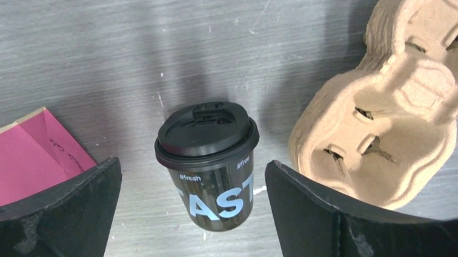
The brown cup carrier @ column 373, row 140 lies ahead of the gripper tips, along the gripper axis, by 6.8 cm.
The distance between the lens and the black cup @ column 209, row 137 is 20.2 cm.
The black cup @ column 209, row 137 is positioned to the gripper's right.
